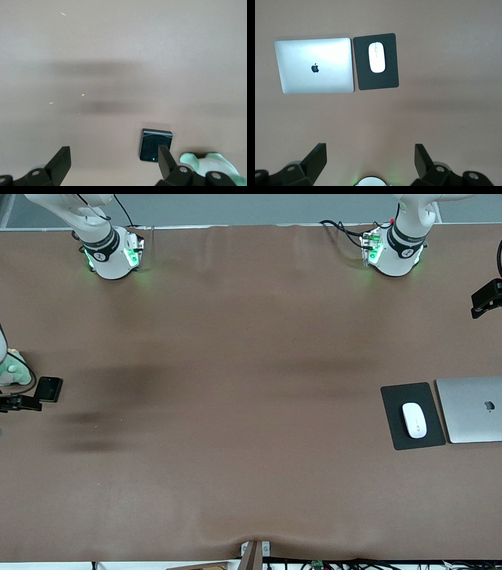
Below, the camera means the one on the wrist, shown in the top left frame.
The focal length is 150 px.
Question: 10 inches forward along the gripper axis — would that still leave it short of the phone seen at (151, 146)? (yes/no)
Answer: No

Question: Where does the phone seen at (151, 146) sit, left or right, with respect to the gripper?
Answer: right

